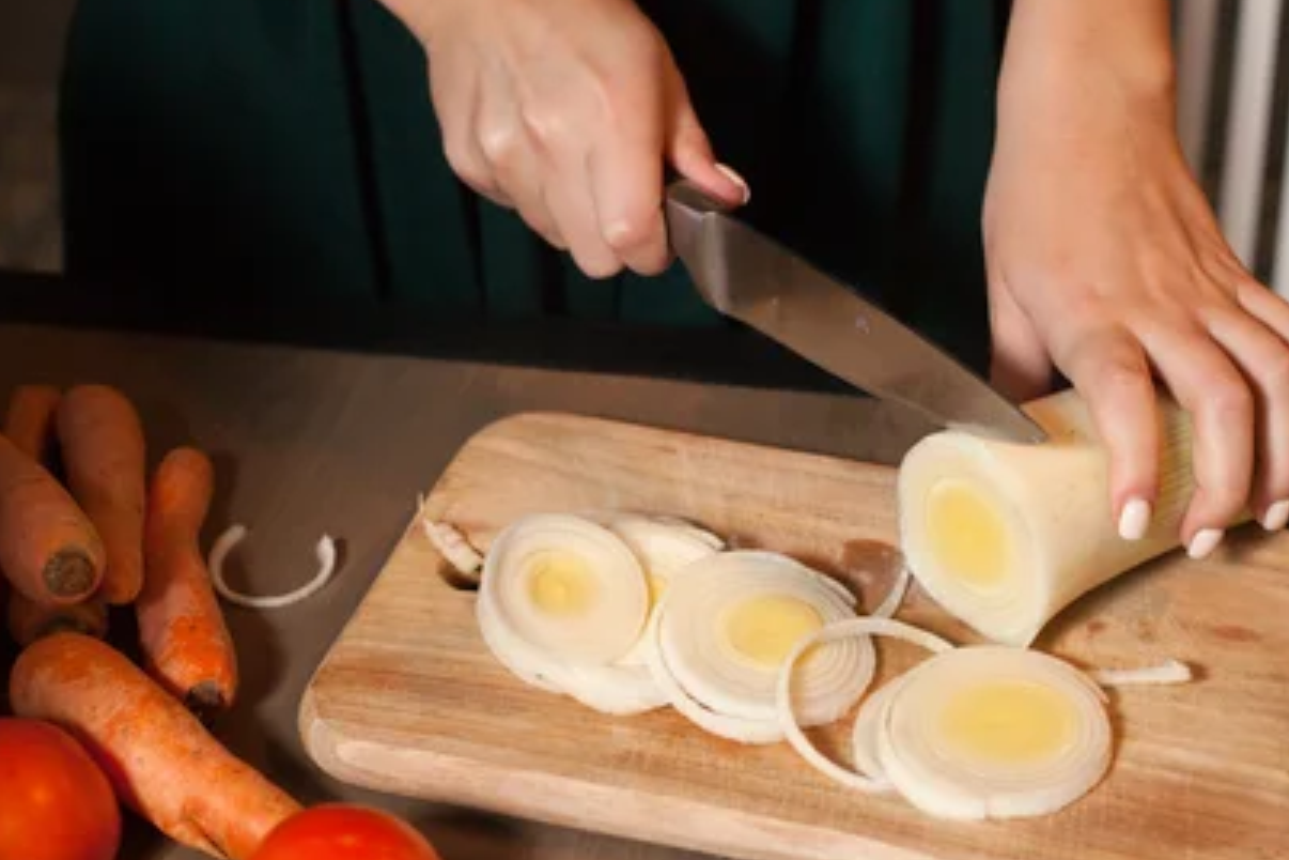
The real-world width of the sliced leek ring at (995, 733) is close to 2.6 in.
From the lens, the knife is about 36.6 in away.
